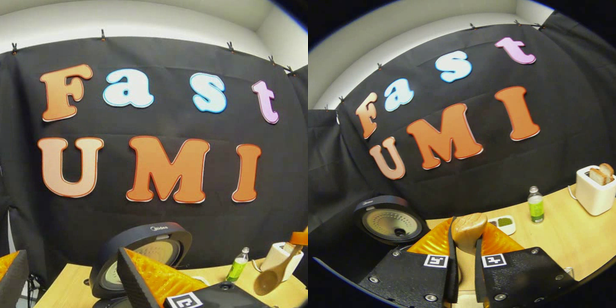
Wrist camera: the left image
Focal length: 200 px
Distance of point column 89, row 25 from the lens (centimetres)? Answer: approx. 93.2 cm
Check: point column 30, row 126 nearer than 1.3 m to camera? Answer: yes
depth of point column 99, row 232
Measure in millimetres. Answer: approx. 857 mm
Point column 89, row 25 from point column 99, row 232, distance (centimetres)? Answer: approx. 135.0 cm
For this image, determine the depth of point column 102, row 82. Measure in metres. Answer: approx. 0.892 m
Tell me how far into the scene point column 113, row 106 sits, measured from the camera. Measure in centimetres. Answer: approx. 88.6 cm
